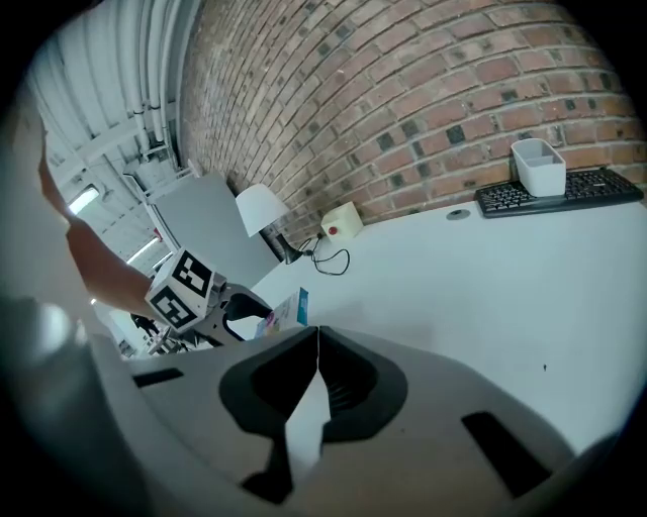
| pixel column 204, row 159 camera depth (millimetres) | 1080 |
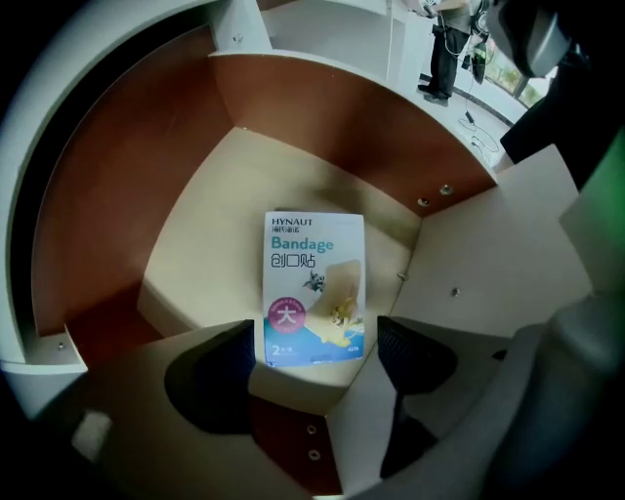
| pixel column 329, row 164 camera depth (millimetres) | 158 |
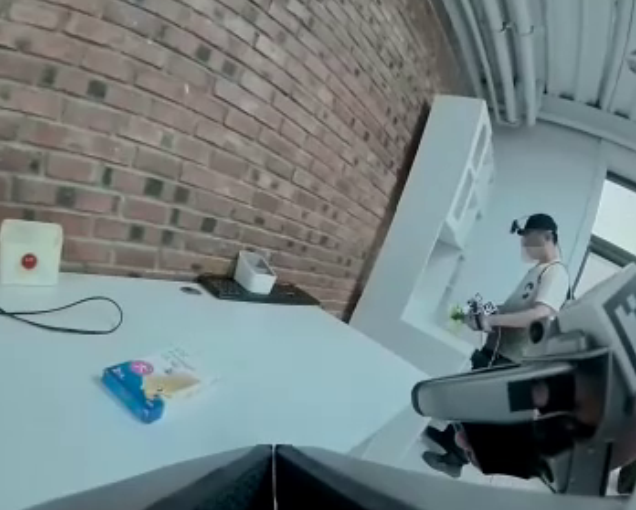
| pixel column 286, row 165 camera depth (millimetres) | 905 |
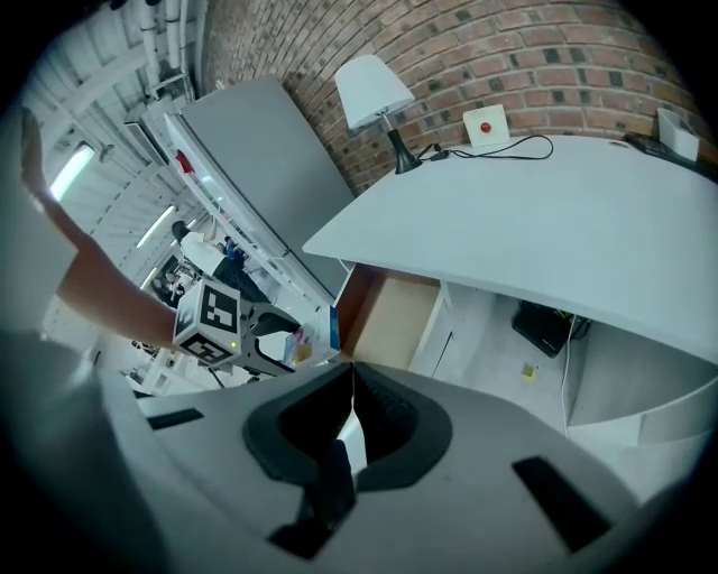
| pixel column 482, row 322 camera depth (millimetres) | 623 |
